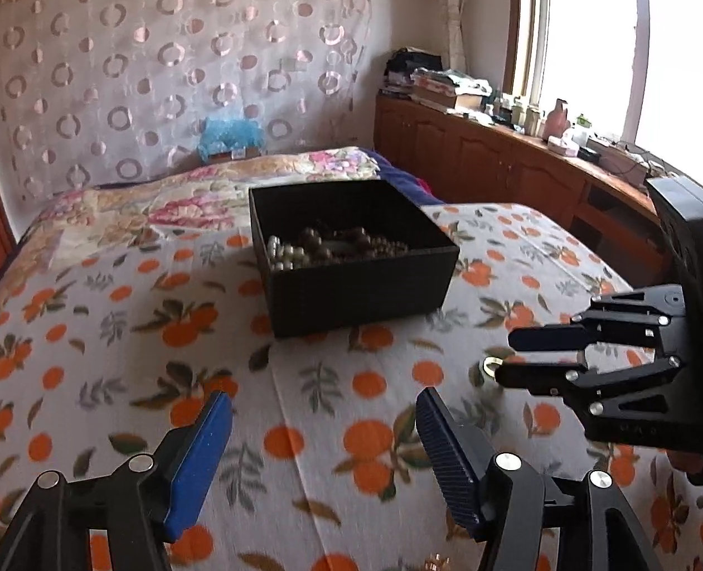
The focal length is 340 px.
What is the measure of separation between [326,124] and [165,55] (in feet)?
3.592

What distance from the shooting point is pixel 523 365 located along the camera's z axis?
0.175 metres

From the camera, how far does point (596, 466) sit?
0.155 meters

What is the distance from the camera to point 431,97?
169.8 centimetres

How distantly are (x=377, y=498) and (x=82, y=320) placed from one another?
0.250 metres

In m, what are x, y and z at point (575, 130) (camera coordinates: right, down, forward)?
(1.078, -0.752, 1.258)

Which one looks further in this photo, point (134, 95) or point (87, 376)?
point (134, 95)

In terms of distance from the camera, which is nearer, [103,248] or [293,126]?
[103,248]

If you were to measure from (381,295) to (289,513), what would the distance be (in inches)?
5.66

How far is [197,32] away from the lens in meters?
1.373

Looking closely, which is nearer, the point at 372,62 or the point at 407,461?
the point at 407,461

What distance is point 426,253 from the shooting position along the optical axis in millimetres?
215

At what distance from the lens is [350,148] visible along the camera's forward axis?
58.49 inches

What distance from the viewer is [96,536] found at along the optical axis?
9.8cm

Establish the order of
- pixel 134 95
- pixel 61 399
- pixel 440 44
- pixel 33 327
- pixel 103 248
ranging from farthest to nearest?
pixel 440 44, pixel 134 95, pixel 103 248, pixel 33 327, pixel 61 399

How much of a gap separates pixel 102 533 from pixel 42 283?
266 millimetres

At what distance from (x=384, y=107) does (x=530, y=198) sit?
3.958 ft

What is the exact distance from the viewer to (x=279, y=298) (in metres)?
0.197

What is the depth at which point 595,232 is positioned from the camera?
128.7cm

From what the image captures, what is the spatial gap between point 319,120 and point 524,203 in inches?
52.71

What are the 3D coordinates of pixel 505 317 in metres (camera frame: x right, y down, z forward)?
(0.127, 0.024, 0.262)

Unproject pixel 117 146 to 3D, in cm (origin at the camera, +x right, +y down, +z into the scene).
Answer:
(-131.0, -82.4, 150.9)

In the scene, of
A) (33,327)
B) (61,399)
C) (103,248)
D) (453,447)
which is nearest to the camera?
(453,447)
